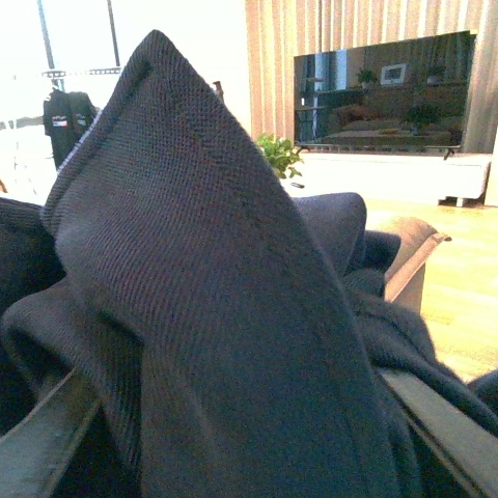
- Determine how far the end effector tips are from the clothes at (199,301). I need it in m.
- about 0.041 m
